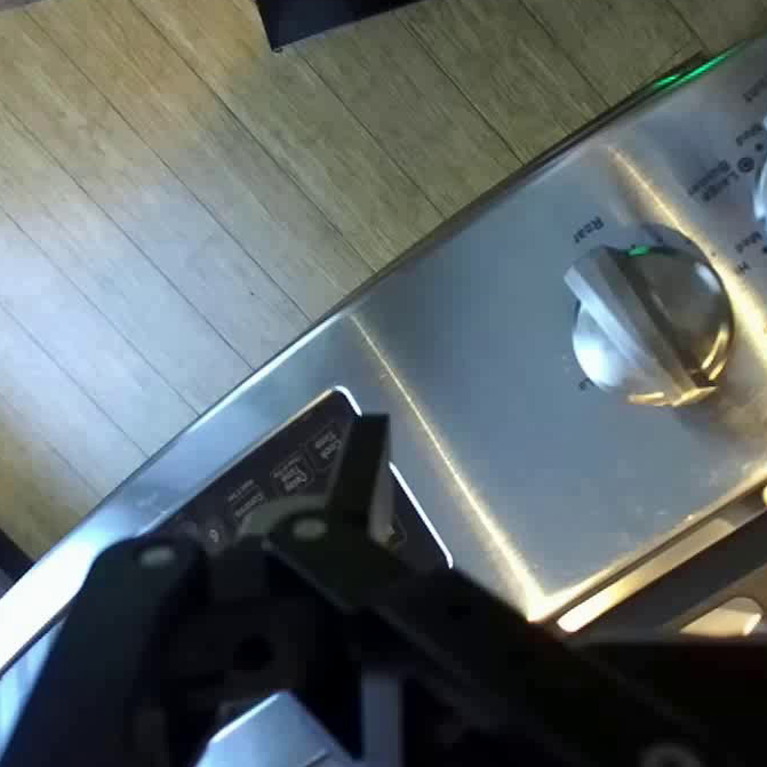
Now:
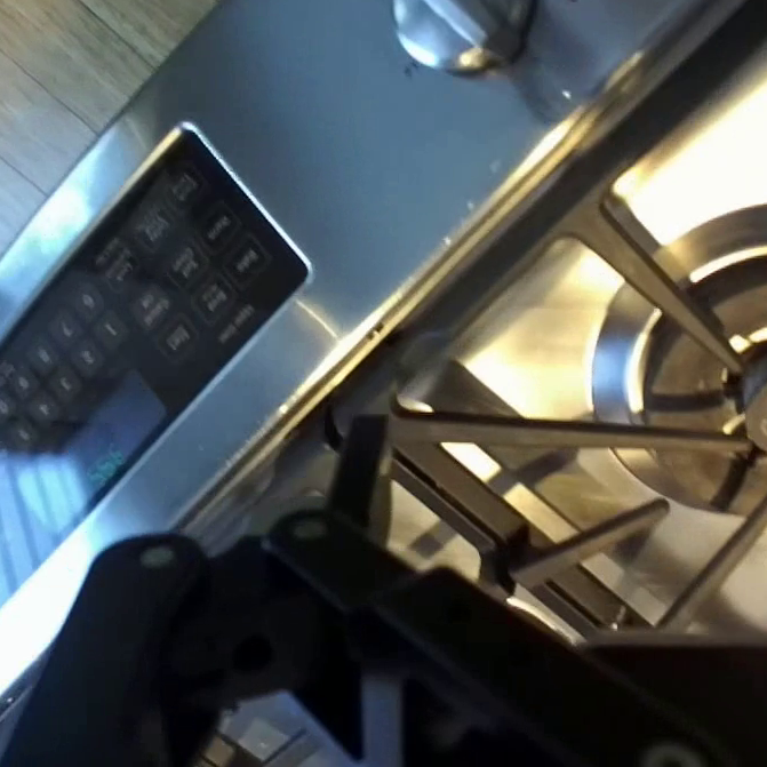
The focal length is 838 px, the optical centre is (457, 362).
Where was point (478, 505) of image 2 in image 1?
out of view
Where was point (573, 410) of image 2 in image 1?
hidden
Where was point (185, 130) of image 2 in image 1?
[337, 392]
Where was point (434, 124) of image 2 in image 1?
[604, 445]
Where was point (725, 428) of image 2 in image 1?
out of view
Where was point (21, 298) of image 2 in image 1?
[146, 517]
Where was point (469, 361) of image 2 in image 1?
hidden
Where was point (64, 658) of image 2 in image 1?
on the gripper
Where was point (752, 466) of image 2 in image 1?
out of view
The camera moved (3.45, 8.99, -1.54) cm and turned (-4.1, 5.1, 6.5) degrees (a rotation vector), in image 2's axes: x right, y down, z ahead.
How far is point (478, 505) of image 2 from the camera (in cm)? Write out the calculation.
Same point in image 1: out of view, so can't triangulate
Depth by eye ≈ 37.3 cm
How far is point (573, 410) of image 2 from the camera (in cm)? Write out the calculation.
Same point in image 1: hidden, so can't triangulate
Depth by eye ≈ 38.2 cm
